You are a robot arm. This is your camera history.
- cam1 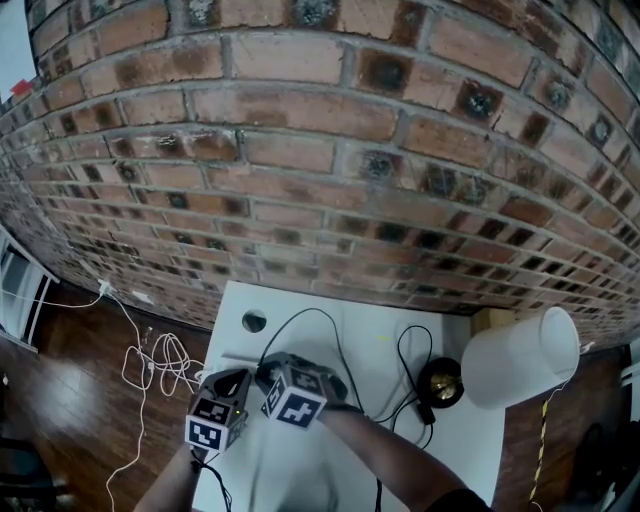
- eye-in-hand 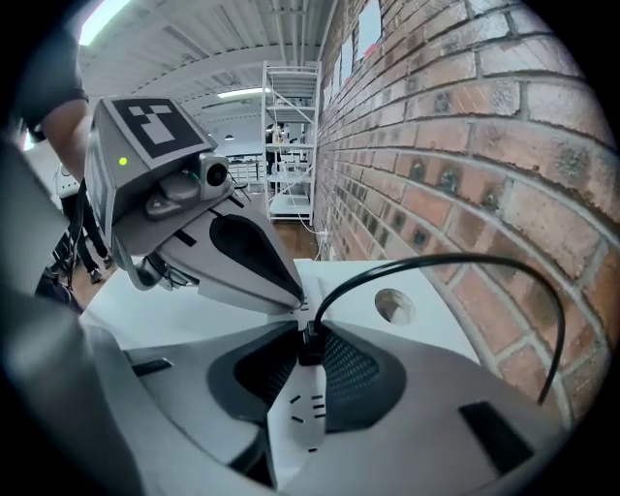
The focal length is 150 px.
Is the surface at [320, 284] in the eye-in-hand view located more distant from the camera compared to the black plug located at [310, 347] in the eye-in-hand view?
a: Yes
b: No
a: Yes
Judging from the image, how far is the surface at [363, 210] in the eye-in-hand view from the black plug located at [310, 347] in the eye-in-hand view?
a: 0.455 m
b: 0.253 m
a: 0.455 m
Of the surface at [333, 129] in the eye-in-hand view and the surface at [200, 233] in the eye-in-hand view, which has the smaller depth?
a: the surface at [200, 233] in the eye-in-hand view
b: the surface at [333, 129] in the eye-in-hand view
a: the surface at [200, 233] in the eye-in-hand view
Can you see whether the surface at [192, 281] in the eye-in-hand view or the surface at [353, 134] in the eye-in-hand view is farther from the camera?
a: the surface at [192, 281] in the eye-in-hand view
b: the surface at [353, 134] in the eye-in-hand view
b: the surface at [353, 134] in the eye-in-hand view
